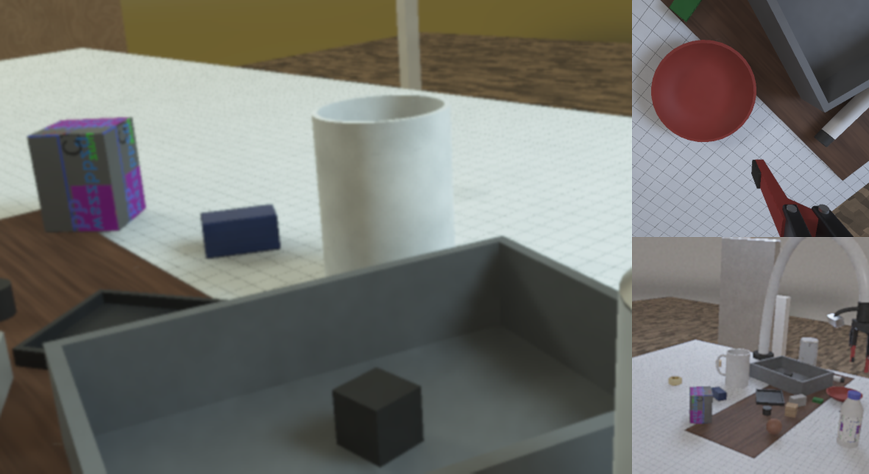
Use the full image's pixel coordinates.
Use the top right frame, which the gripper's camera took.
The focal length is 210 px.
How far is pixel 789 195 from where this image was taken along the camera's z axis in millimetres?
322

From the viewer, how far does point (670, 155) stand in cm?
25.8

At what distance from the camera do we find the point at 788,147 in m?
0.292

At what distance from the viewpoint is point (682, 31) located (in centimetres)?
20.9

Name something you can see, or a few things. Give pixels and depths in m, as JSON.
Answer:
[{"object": "bowl", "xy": [703, 90], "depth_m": 0.232}, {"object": "tray", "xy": [840, 6], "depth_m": 0.235}, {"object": "marker", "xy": [853, 109], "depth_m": 0.269}, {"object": "block", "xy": [686, 1], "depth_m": 0.189}]
